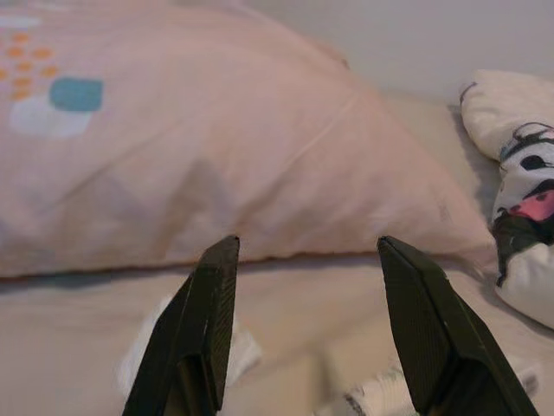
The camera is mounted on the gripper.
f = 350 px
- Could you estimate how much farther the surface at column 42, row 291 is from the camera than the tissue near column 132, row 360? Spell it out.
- one inch
